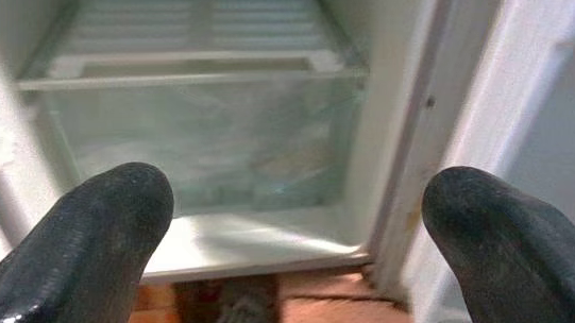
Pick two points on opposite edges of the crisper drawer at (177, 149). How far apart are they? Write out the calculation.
Physical span ≈ 35.9 cm
Edge pixels: (67, 155), (350, 140)
Span in the image = √((350 − 67)² + (155 − 140)²) = 283 px
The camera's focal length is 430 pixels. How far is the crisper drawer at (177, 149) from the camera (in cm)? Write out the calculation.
Depth = focal length × physical span / span in the image = 430 × 35.9 / 283 = 54.5 cm
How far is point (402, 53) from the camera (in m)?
0.42
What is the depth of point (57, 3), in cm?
57.2
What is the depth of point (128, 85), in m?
0.47
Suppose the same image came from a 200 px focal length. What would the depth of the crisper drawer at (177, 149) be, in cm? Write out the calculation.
Depth = focal length × physical span / span in the image = 200 × 35.9 / 283 = 25.4 cm
